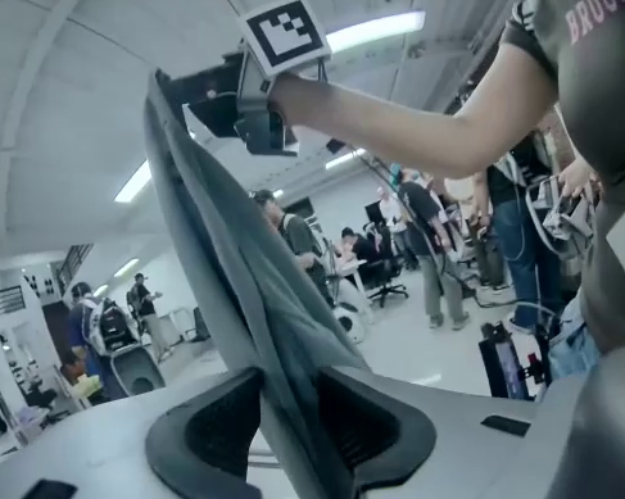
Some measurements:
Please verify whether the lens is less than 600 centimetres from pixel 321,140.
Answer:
yes
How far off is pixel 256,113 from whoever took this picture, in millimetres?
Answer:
approximately 175 millimetres
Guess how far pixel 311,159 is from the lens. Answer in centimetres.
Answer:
approximately 392 centimetres
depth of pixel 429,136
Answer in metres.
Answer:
approximately 0.19 metres
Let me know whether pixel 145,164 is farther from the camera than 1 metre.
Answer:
yes
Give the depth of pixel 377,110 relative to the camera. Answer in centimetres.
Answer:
approximately 19 centimetres
